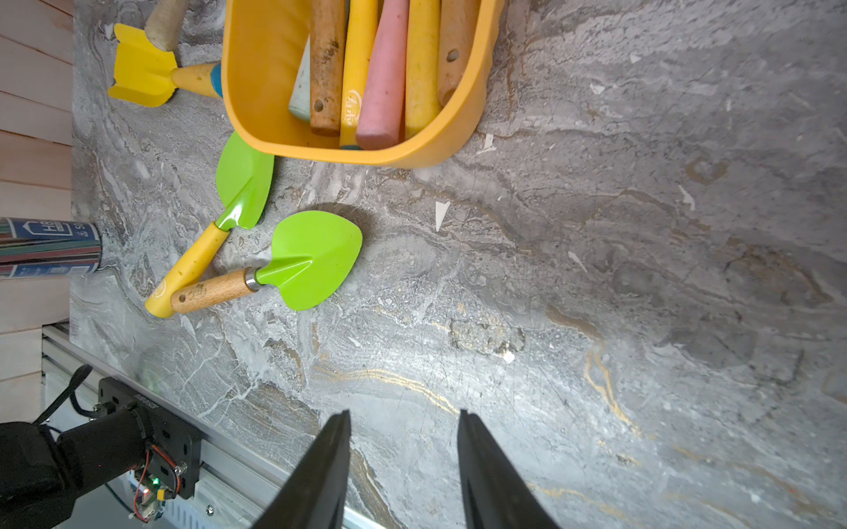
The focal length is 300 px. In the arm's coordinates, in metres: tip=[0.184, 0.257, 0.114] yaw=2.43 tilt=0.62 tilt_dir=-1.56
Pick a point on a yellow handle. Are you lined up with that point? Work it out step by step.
Yellow handle: pixel (198, 258)
Spot straight below the gripper: (478, 343)
Error right in the picture ≈ -0.254 m
Error up in the picture ≈ 0.051 m
Picture right, in the arm's axes = (cos(yaw), sin(yaw)) = (cos(2.43), sin(2.43)) = (-0.757, 0.653)
Picture up, in the arm's axes = (-sin(yaw), cos(yaw)) = (-0.653, -0.757)
Move = error right * picture right + error up * picture up = -0.254 * (-0.757, 0.653) + 0.051 * (-0.653, -0.757) = (0.159, -0.204) m
New position = tip + move = (0.184, 0.257) + (0.159, -0.204) = (0.343, 0.053) m
Length of the move = sqrt(0.159^2 + (-0.204)^2) = 0.259 m
Lined up (within 0.02 m)? 0.259 >= 0.02, so no
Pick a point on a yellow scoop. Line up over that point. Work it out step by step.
Yellow scoop: pixel (142, 68)
Spot straight below the gripper: (478, 343)
Error right in the picture ≈ -0.349 m
Error up in the picture ≈ 0.236 m
Picture right, in the arm's axes = (cos(yaw), sin(yaw)) = (cos(2.43), sin(2.43)) = (-0.757, 0.653)
Picture up, in the arm's axes = (-sin(yaw), cos(yaw)) = (-0.653, -0.757)
Move = error right * picture right + error up * picture up = -0.349 * (-0.757, 0.653) + 0.236 * (-0.653, -0.757) = (0.110, -0.407) m
New position = tip + move = (0.184, 0.257) + (0.110, -0.407) = (0.294, -0.150) m
Length of the move = sqrt(0.110^2 + (-0.407)^2) = 0.422 m
Lined up already (within 0.02 m)? 0.422 >= 0.02, so no
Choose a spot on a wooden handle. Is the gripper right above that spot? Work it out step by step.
Wooden handle: pixel (215, 290)
Spot straight below the gripper: (478, 343)
Error right in the picture ≈ -0.220 m
Error up in the picture ≈ 0.024 m
Picture right, in the arm's axes = (cos(yaw), sin(yaw)) = (cos(2.43), sin(2.43)) = (-0.757, 0.653)
Picture up, in the arm's axes = (-sin(yaw), cos(yaw)) = (-0.653, -0.757)
Move = error right * picture right + error up * picture up = -0.220 * (-0.757, 0.653) + 0.024 * (-0.653, -0.757) = (0.151, -0.162) m
New position = tip + move = (0.184, 0.257) + (0.151, -0.162) = (0.335, 0.095) m
Length of the move = sqrt(0.151^2 + (-0.162)^2) = 0.221 m
Lined up (within 0.02 m)? 0.221 >= 0.02, so no
